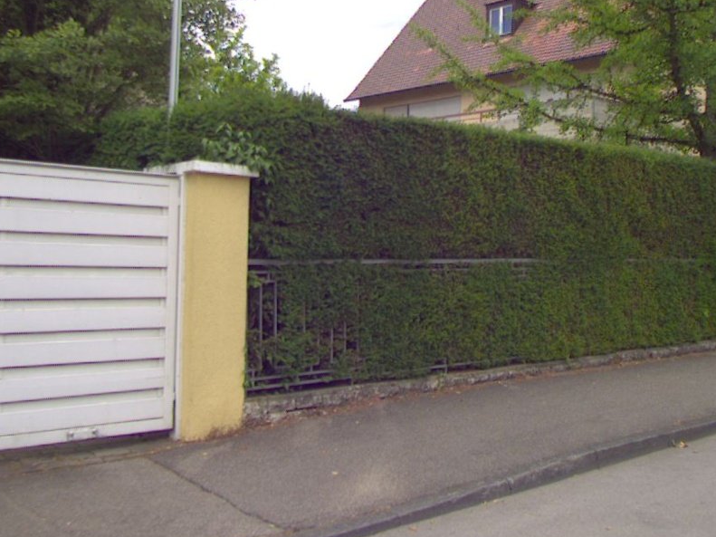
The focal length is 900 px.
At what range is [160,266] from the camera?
21.4 feet

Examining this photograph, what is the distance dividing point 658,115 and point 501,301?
8847 millimetres

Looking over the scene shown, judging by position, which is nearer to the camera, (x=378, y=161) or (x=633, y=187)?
(x=378, y=161)

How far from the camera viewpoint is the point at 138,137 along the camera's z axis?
7763mm

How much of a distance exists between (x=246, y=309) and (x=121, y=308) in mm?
991

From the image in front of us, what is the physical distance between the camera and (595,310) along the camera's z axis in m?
10.1

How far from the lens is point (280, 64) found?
29.9m

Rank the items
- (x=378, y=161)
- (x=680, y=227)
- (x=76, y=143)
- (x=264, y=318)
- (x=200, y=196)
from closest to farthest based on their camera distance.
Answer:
(x=200, y=196) < (x=264, y=318) < (x=378, y=161) < (x=76, y=143) < (x=680, y=227)

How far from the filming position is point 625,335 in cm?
1054

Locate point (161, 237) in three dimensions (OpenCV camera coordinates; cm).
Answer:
(-144, -22, 653)

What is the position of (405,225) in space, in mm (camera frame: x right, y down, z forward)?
(412, -374, 8003)

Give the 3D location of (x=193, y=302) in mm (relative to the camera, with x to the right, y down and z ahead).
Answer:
(-1216, 244, 6584)

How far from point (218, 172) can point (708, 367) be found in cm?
628

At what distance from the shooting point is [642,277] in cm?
1079

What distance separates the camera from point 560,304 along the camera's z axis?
31.8ft

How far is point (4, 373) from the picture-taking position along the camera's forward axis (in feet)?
18.7

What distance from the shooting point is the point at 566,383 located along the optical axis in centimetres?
880

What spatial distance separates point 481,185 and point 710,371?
11.1 feet

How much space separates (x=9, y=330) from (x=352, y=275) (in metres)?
2.94

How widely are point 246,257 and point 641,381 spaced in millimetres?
4420

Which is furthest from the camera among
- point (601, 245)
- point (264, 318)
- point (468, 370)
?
point (601, 245)

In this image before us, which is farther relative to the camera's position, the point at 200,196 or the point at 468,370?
the point at 468,370

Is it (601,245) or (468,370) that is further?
(601,245)
